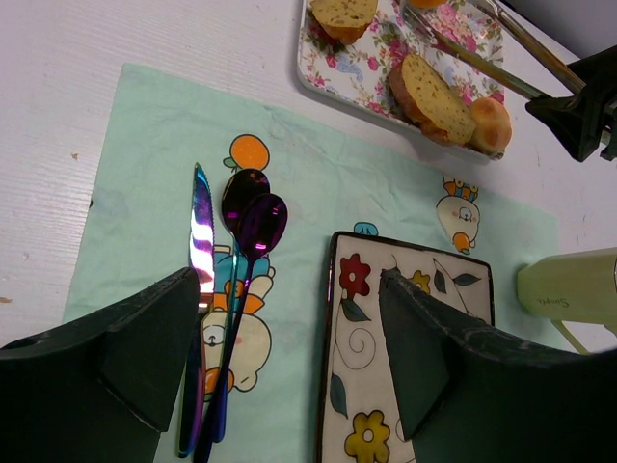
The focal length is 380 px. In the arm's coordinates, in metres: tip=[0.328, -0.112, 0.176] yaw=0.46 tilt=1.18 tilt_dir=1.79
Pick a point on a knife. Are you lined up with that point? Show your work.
Knife: at (202, 217)
Going straight down, the gripper lands at: (190, 298)
Gap right in the image ~ 0.006 m
Gap up in the image ~ 0.063 m
Image right, in the arm's axes = (cos(yaw), sin(yaw)) = (cos(0.46), sin(0.46)) = (0.896, 0.444)
Image up, in the arm's axes = (-sin(yaw), cos(yaw)) = (-0.444, 0.896)
Move = gap right * image right + gap up * image up = 0.006 * (0.896, 0.444) + 0.063 * (-0.444, 0.896) = (-0.023, 0.059) m
Goal = tip + move = (0.328, -0.112) + (-0.023, 0.059) = (0.305, -0.053) m
Length of the move = sqrt((-0.023)**2 + 0.059**2) = 0.063 m
Lined up (within 0.02 m)? 0.063 >= 0.02, so no
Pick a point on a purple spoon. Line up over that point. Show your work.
Purple spoon: at (264, 217)
Going straight down, the gripper lands at: (190, 298)
Gap right in the image ~ 0.046 m
Gap up in the image ~ 0.062 m
Image right, in the arm's axes = (cos(yaw), sin(yaw)) = (cos(0.46), sin(0.46)) = (0.896, 0.444)
Image up, in the arm's axes = (-sin(yaw), cos(yaw)) = (-0.444, 0.896)
Move = gap right * image right + gap up * image up = 0.046 * (0.896, 0.444) + 0.062 * (-0.444, 0.896) = (0.014, 0.076) m
Goal = tip + move = (0.328, -0.112) + (0.014, 0.076) = (0.342, -0.036) m
Length of the move = sqrt(0.014**2 + 0.076**2) = 0.077 m
Lined up before moving (within 0.02 m)? 0.077 >= 0.02, so no
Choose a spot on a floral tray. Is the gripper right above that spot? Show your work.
Floral tray: at (350, 74)
Going straight down, the gripper lands at: (190, 298)
Gap right in the image ~ 0.144 m
Gap up in the image ~ 0.231 m
Image right, in the arm's axes = (cos(yaw), sin(yaw)) = (cos(0.46), sin(0.46)) = (0.896, 0.444)
Image up, in the arm's axes = (-sin(yaw), cos(yaw)) = (-0.444, 0.896)
Move = gap right * image right + gap up * image up = 0.144 * (0.896, 0.444) + 0.231 * (-0.444, 0.896) = (0.026, 0.271) m
Goal = tip + move = (0.328, -0.112) + (0.026, 0.271) = (0.354, 0.159) m
Length of the move = sqrt(0.026**2 + 0.271**2) = 0.272 m
Lined up (within 0.02 m)? 0.272 >= 0.02, so no
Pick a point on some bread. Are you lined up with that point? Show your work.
Bread: at (343, 19)
Going straight down, the gripper lands at: (190, 298)
Gap right in the image ~ 0.111 m
Gap up in the image ~ 0.255 m
Image right, in the arm's axes = (cos(yaw), sin(yaw)) = (cos(0.46), sin(0.46)) = (0.896, 0.444)
Image up, in the arm's axes = (-sin(yaw), cos(yaw)) = (-0.444, 0.896)
Move = gap right * image right + gap up * image up = 0.111 * (0.896, 0.444) + 0.255 * (-0.444, 0.896) = (-0.014, 0.278) m
Goal = tip + move = (0.328, -0.112) + (-0.014, 0.278) = (0.314, 0.166) m
Length of the move = sqrt((-0.014)**2 + 0.278**2) = 0.278 m
Lined up (within 0.02 m)? 0.278 >= 0.02, so no
